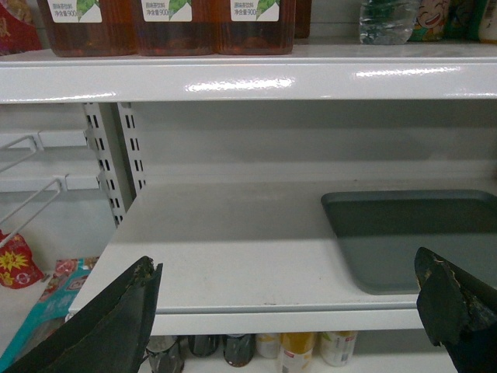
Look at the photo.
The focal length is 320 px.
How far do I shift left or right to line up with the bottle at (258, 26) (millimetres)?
Left 6 millimeters.
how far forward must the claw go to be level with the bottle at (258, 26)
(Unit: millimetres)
227 millimeters.
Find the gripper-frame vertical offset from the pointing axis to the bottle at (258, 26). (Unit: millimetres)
Up 55 millimeters.
